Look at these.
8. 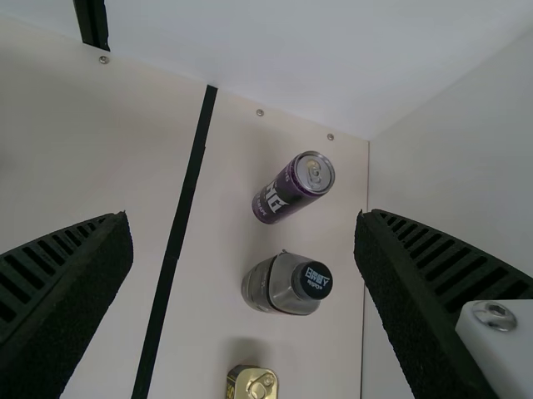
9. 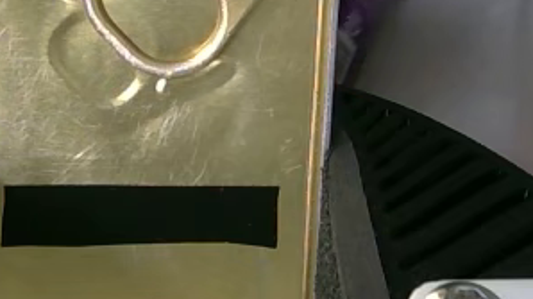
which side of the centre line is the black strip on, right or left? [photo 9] Left
